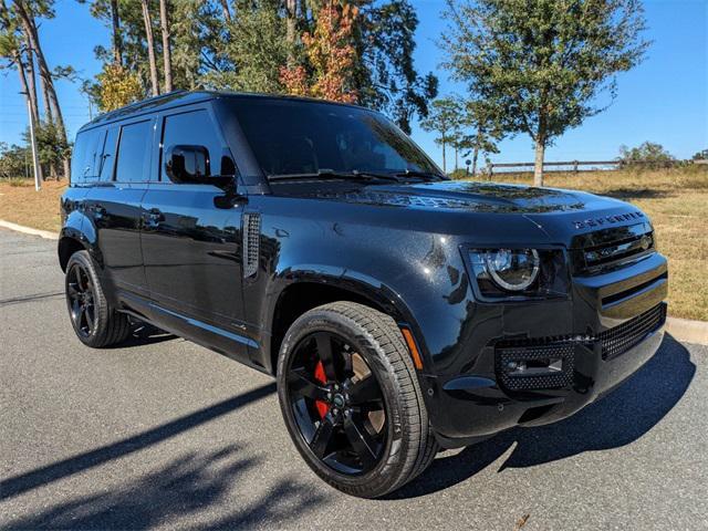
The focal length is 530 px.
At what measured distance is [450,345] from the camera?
201 cm

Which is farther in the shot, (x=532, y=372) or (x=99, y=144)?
(x=99, y=144)

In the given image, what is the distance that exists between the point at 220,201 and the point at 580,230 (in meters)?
1.86

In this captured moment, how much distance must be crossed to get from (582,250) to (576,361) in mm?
443

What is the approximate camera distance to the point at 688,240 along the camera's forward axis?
8.71 m

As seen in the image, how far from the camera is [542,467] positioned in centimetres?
269

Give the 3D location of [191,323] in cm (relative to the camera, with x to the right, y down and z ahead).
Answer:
(-102, 36, 333)

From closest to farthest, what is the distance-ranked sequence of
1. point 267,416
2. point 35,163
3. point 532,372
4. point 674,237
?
point 532,372, point 267,416, point 674,237, point 35,163

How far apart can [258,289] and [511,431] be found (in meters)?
1.65

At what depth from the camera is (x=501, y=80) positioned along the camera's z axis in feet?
48.5

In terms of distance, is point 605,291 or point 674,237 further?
point 674,237

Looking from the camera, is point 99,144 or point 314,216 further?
point 99,144

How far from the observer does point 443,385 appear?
6.70ft

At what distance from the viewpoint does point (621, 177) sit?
26406mm

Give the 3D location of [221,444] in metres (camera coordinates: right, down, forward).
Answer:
(-0.74, 1.00, 2.97)

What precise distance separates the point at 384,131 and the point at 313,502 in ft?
8.51

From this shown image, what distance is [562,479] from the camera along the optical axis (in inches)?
101

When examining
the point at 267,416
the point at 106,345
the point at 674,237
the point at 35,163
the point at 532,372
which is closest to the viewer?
the point at 532,372

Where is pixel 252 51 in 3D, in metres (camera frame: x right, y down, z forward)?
(-3.67, -7.77, 19.28)

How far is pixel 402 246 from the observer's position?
214cm

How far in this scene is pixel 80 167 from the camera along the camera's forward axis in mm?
5066

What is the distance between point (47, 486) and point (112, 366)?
5.72 ft

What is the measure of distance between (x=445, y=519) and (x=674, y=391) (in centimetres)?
215
